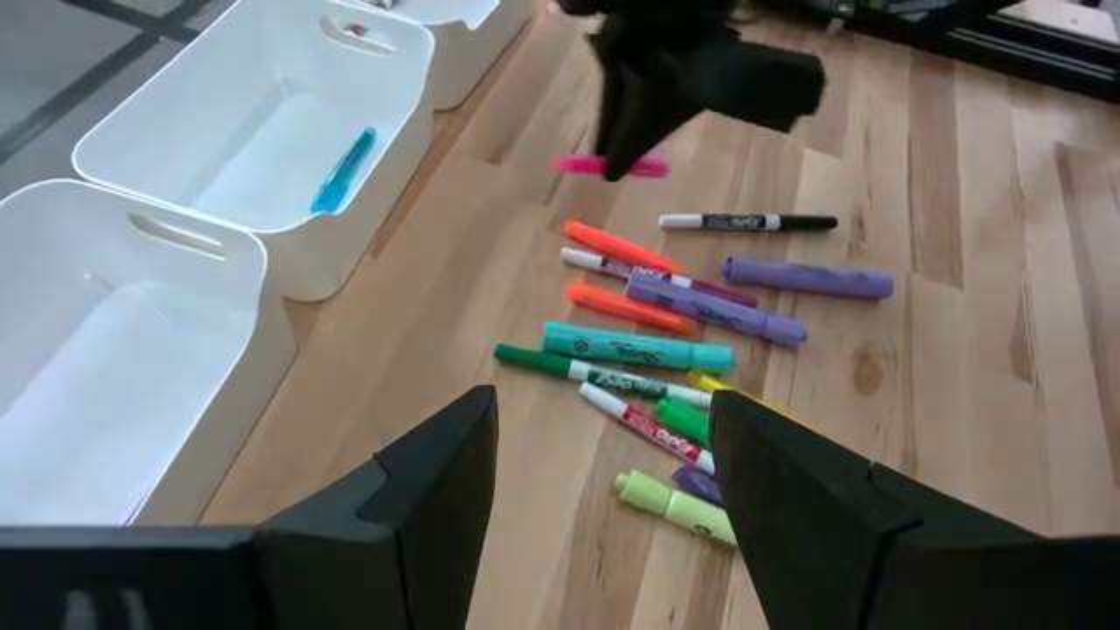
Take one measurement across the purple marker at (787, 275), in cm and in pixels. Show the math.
Real size ≈ 12.0 cm
Opposite edges: (723, 269), (893, 287)
Size in the image = √((893 - 723)² + (287 - 269)²) = 171 px
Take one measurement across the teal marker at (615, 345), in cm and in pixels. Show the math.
Real size ≈ 11.8 cm
Opposite edges: (545, 336), (734, 362)
Size in the image = √((734 - 545)² + (362 - 336)²) = 191 px
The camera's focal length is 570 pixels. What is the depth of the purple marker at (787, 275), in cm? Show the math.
Distance from the camera = focal length · real size / size in the image = 570 · 12.0 / 171 = 40.0 cm
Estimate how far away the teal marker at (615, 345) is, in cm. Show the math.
Distance from the camera = focal length · real size / size in the image = 570 · 11.8 / 191 = 35.2 cm
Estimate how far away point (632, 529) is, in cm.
30.9
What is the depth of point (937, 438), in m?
0.353
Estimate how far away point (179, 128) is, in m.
0.359
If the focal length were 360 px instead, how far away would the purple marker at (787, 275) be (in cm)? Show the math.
Distance from the camera = focal length · real size / size in the image = 360 · 12.0 / 171 = 25.3 cm
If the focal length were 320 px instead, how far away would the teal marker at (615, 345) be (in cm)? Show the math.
Distance from the camera = focal length · real size / size in the image = 320 · 11.8 / 191 = 19.8 cm
